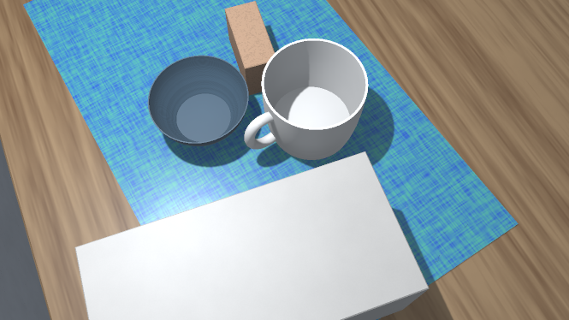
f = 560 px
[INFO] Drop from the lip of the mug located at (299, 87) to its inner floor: 2.9 inches
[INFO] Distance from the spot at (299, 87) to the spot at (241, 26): 3.4 inches
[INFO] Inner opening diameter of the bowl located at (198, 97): 3.7 inches
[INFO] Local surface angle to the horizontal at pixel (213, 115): 0 degrees
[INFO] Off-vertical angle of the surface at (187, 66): 18 degrees
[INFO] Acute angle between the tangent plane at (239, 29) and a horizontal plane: 0 degrees
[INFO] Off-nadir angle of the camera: 23 degrees
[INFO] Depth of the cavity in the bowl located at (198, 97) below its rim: 1.6 inches
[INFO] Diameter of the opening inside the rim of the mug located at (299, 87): 3.5 inches
